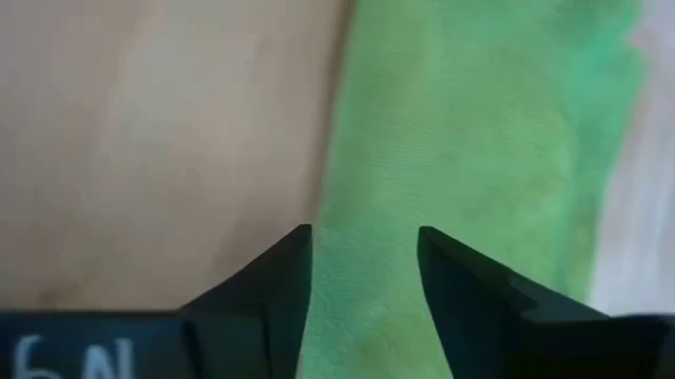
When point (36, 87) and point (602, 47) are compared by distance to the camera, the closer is point (36, 87).
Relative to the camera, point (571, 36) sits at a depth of 18.2 cm.
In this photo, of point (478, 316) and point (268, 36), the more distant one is point (268, 36).
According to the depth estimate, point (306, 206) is 13.0 cm from the camera.
